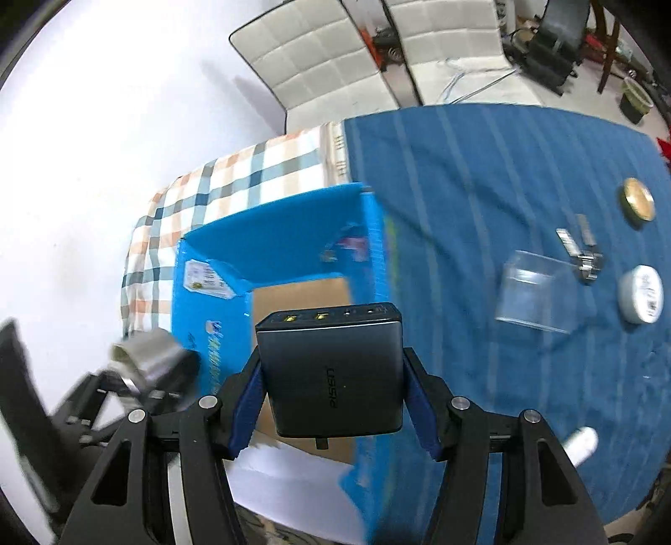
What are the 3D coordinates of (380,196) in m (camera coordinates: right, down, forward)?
(0.060, -0.112, 0.312)

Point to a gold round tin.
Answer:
[638,201]

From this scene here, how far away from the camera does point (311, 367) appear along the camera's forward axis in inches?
4.08

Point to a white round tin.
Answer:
[642,300]

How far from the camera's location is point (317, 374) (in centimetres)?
10.4

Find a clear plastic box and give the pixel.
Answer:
(533, 298)

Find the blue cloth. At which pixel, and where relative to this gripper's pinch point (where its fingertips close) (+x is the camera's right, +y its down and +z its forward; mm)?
[482,189], offset (180, -152, 130)

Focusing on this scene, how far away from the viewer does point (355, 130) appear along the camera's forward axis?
0.34 m

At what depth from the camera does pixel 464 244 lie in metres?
0.26

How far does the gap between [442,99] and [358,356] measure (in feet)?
2.71

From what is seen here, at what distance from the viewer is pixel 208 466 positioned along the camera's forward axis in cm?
4.7

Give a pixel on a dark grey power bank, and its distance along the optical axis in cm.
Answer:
(331, 369), 10.3 cm

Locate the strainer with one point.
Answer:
(147, 352)

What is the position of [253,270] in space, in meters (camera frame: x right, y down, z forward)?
(-0.103, -0.019, 0.326)

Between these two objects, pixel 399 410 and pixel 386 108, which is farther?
pixel 386 108

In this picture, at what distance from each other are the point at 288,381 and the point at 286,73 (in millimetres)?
982

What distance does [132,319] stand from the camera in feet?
1.46

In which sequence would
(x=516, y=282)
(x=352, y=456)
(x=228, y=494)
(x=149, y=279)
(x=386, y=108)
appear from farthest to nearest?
(x=386, y=108), (x=149, y=279), (x=352, y=456), (x=516, y=282), (x=228, y=494)

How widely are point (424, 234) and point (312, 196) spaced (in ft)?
0.46

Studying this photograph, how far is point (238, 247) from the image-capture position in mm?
287

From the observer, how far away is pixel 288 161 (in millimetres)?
387

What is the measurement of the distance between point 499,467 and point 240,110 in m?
1.19

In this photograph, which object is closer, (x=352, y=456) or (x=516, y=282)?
(x=516, y=282)
